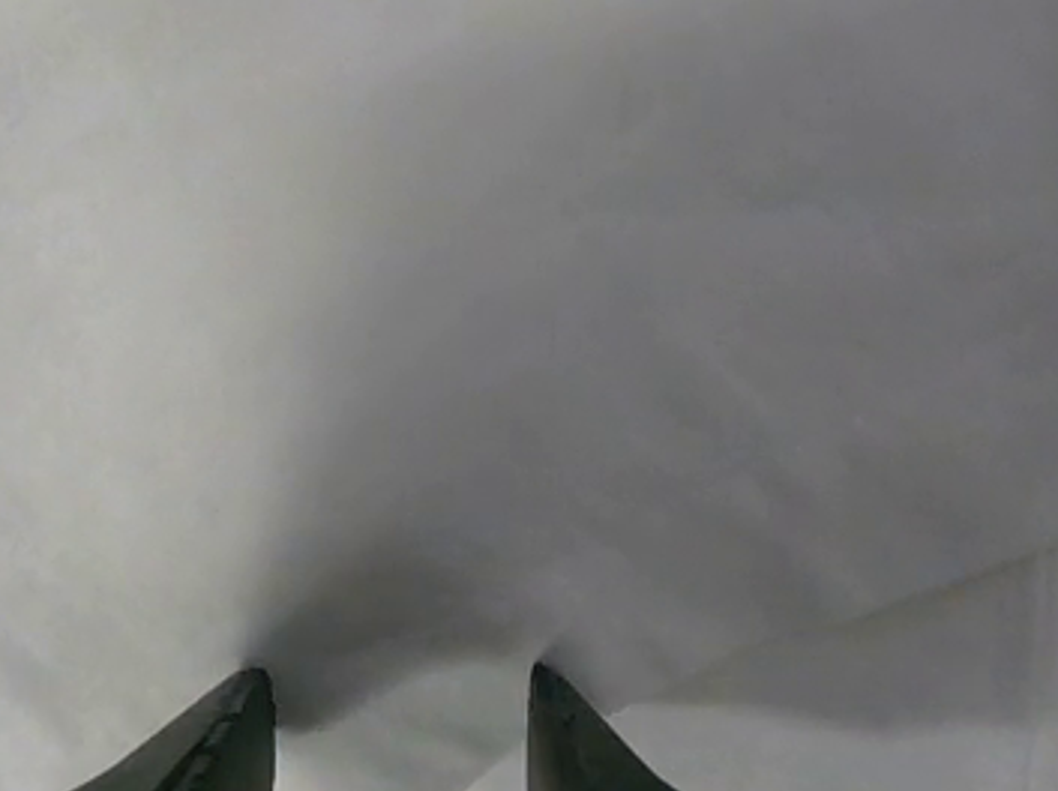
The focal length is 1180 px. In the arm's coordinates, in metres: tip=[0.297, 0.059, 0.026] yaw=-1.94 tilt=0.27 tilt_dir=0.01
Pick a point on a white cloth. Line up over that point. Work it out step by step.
White cloth: at (391, 274)
Spot straight below the gripper: (403, 660)
Error right in the image: about -0.001 m
Error up in the image: about 0.052 m
Image right, in the arm's axes = (cos(yaw), sin(yaw)) = (cos(-1.94), sin(-1.94)) = (-0.361, -0.933)
Image up, in the arm's axes = (-sin(yaw), cos(yaw)) = (0.933, -0.361)
Move = error right * image right + error up * image up = -0.001 * (-0.361, -0.933) + 0.052 * (0.933, -0.361) = (0.049, -0.018) m
Target = tip + move = (0.297, 0.059) + (0.049, -0.018) = (0.346, 0.041) m
Distance to move = sqrt(0.049^2 + (-0.018)^2) = 0.052 m
Lined up already (within 0.02 m)? 0.052 >= 0.02, so no
